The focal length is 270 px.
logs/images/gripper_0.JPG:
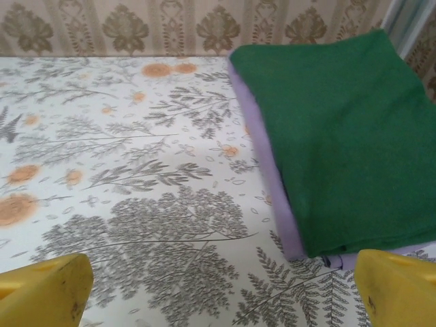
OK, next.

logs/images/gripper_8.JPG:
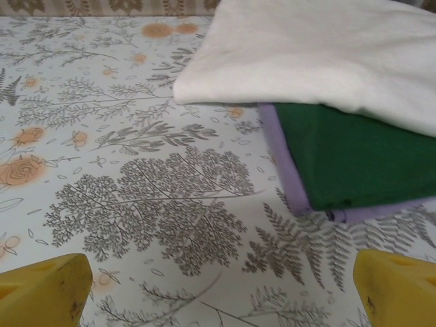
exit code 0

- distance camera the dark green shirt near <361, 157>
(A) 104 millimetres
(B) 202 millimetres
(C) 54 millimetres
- B
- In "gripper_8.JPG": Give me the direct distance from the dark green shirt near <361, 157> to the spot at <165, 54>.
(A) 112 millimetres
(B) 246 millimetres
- B
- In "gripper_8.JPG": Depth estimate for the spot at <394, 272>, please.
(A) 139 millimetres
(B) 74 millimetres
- B
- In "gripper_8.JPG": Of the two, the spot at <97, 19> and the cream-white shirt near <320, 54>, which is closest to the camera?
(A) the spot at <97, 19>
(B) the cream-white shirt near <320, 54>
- B
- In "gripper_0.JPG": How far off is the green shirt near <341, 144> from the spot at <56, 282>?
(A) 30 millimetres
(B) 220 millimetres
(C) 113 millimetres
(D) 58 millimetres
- B
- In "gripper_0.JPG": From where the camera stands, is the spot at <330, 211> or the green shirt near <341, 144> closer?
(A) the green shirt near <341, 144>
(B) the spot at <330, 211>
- B
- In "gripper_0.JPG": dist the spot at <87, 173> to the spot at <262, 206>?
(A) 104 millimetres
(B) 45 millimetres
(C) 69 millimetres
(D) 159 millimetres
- D
